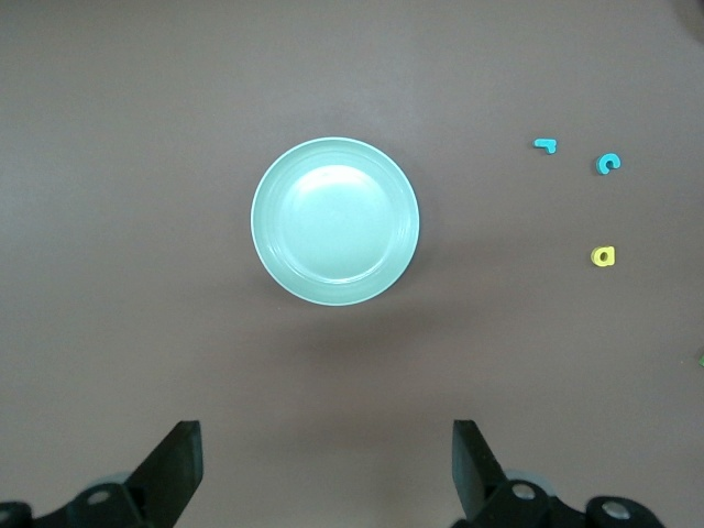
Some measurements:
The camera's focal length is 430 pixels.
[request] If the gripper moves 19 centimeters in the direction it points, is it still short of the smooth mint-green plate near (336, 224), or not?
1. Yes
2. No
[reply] 1.
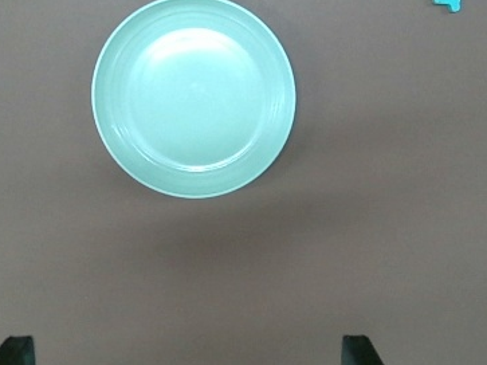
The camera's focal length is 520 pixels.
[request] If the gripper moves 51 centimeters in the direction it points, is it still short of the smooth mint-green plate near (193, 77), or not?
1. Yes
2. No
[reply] 2.
